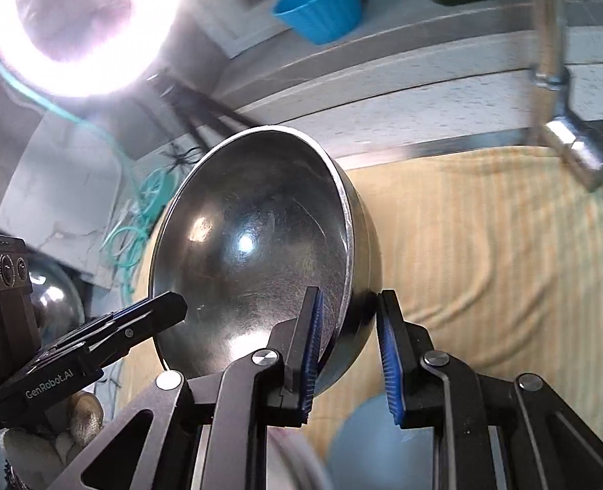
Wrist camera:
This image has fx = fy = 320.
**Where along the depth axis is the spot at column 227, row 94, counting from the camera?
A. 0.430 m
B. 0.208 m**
A

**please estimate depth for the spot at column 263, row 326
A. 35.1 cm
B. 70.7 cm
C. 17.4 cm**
C

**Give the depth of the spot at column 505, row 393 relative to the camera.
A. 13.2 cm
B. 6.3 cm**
B

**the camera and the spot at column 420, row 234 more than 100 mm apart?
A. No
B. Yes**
B

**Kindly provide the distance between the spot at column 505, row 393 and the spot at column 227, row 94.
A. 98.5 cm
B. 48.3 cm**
B

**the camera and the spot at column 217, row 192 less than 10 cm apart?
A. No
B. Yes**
A

